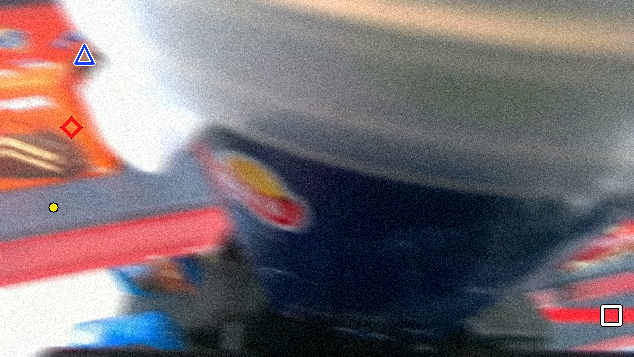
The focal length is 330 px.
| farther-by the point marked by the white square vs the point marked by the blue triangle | 0.487 m |
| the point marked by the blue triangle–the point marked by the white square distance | 1.276 m |
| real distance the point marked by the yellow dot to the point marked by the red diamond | 0.071 m |
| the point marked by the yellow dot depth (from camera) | 0.273 m |
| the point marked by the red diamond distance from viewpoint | 0.260 m |
